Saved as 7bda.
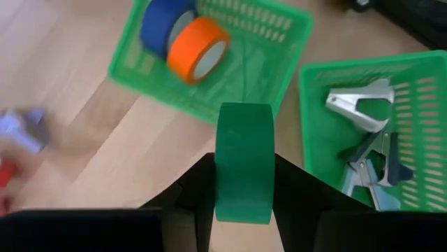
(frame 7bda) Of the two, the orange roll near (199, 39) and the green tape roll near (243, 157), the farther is the orange roll.
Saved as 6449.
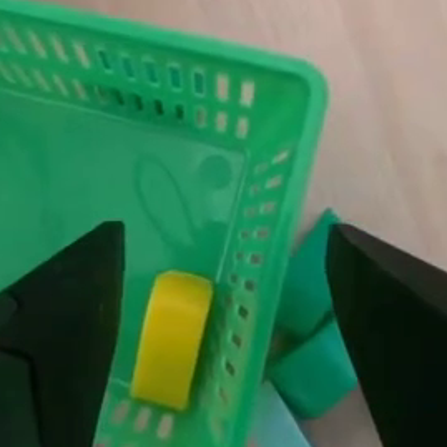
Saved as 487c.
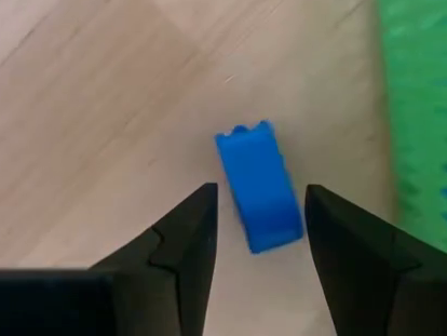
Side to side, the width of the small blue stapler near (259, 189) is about 18 mm.
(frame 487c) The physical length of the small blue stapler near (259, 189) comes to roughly 40 mm.
